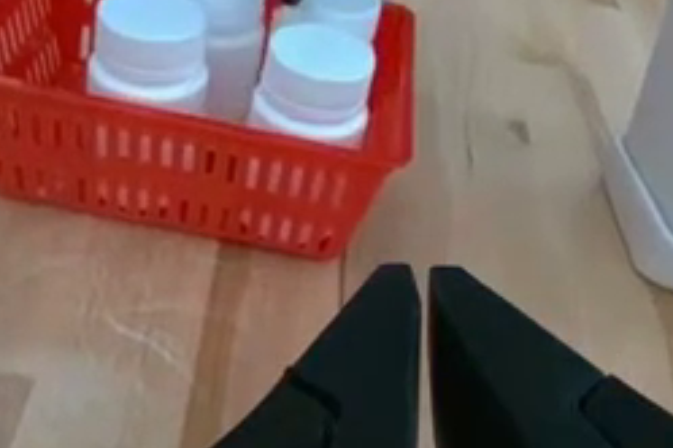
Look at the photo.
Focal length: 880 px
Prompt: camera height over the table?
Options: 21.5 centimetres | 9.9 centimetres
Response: 21.5 centimetres

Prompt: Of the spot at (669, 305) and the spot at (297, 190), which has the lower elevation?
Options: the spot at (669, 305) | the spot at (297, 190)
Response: the spot at (669, 305)

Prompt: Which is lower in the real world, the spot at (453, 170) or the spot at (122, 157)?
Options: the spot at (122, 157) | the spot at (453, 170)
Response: the spot at (453, 170)

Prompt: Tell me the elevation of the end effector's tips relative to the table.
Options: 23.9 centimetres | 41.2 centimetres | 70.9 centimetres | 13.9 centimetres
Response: 13.9 centimetres

